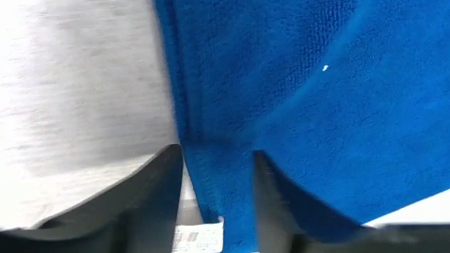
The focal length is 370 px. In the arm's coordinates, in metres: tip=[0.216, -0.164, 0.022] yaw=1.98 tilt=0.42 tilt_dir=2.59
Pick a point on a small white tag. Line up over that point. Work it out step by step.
Small white tag: pixel (202, 239)
Where the gripper would land: (210, 143)
Error right in the picture ≈ -0.005 m
Error up in the picture ≈ -0.073 m
Picture right, in the arm's axes = (cos(yaw), sin(yaw)) = (cos(1.98), sin(1.98)) = (-0.398, 0.917)
Picture up, in the arm's axes = (-sin(yaw), cos(yaw)) = (-0.917, -0.398)
Move = error right × picture right + error up × picture up = -0.005 × (-0.398, 0.917) + (-0.073) × (-0.917, -0.398) = (0.069, 0.024) m
Target = tip + move = (0.216, -0.164) + (0.069, 0.024) = (0.285, -0.140) m
Length of the move = √(0.069² + 0.024²) = 0.073 m
Already lined up (within 0.02 m)? 0.073 ≥ 0.02, so no
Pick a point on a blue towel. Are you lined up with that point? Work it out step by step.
Blue towel: pixel (346, 23)
Where the gripper would land: (210, 143)
Error right in the picture ≈ 0.053 m
Error up in the picture ≈ 0.048 m
Picture right, in the arm's axes = (cos(yaw), sin(yaw)) = (cos(1.98), sin(1.98)) = (-0.398, 0.917)
Picture up, in the arm's axes = (-sin(yaw), cos(yaw)) = (-0.917, -0.398)
Move = error right × picture right + error up × picture up = 0.053 × (-0.398, 0.917) + 0.048 × (-0.917, -0.398) = (-0.065, 0.029) m
Target = tip + move = (0.216, -0.164) + (-0.065, 0.029) = (0.151, -0.135) m
Length of the move = √((-0.065)² + 0.029²) = 0.071 m
Lined up (within 0.02 m)? 0.071 ≥ 0.02, so no
